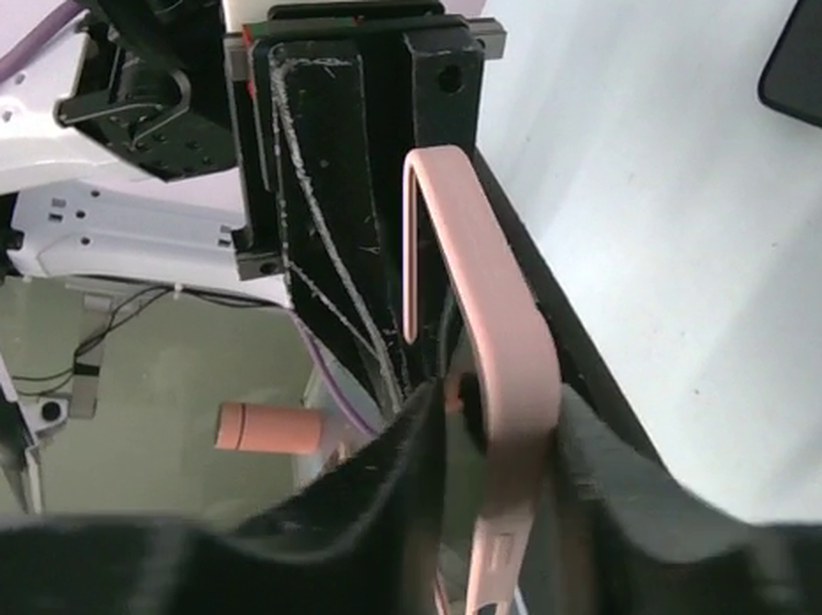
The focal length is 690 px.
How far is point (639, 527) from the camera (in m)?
0.072
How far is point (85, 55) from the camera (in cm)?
29.9
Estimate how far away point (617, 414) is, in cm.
42.6
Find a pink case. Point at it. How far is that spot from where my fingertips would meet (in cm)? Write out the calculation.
Where the fingertips would meet: pixel (495, 392), depth ≈ 14.9 cm
Pink case: pixel (518, 366), depth ≈ 11.5 cm
Ahead = object depth - fingertip depth = 11.5 - 14.9 = -3.4 cm
Right of the fingertips ≈ 0.4 cm
Down from the fingertips ≈ -0.8 cm
Total distance = √(ahead² + right² + down²) = √((-3.4)² + 0.4² + (-0.8)²) = 3.5 cm
